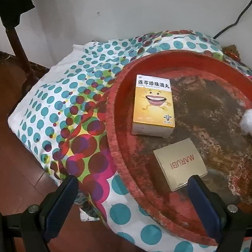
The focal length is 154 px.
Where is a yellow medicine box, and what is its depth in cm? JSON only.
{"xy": [153, 105], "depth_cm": 18.8}
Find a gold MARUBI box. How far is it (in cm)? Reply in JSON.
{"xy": [179, 164], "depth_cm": 13.9}
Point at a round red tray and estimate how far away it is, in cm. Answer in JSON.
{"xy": [114, 126], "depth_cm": 16.2}
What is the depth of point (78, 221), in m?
0.670
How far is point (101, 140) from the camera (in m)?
0.195
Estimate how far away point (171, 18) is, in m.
0.368
